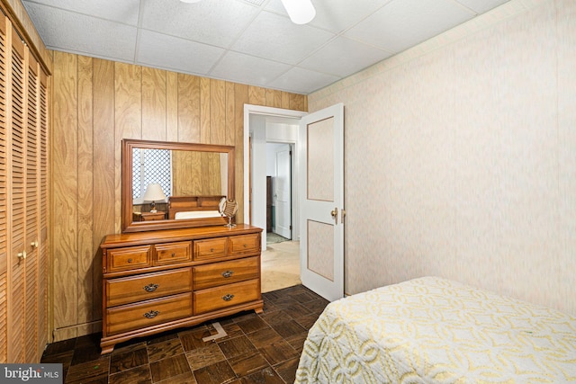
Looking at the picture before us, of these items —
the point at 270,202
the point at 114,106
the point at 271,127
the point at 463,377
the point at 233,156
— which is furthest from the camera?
the point at 270,202

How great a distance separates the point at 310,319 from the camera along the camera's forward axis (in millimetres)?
2729

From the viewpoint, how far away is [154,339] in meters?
2.36

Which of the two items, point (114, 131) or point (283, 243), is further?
point (283, 243)

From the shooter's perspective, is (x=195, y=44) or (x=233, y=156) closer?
(x=195, y=44)

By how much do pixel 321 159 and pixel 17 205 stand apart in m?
2.59

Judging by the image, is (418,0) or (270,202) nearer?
(418,0)

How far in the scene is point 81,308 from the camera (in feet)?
8.04

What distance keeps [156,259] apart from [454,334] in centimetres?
214

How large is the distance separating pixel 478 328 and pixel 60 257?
3.02m

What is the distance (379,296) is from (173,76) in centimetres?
270

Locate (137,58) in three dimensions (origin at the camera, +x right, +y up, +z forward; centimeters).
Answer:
(-133, 118, 249)

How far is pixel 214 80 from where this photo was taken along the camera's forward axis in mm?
3023

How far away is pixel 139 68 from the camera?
8.70 ft

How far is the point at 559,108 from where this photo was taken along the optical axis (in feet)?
5.15

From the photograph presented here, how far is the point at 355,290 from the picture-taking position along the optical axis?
2.96m

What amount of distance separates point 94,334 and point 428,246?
2940 millimetres

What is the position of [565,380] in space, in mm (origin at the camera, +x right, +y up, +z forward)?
(1003, -683, 1019)

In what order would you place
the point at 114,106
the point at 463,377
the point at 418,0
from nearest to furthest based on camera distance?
1. the point at 463,377
2. the point at 418,0
3. the point at 114,106

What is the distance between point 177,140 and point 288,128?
3.42 meters

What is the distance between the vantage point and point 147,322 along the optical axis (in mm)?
2303

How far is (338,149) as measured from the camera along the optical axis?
2.96 metres

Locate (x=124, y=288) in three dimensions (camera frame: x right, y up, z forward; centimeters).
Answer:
(-129, -76, 222)
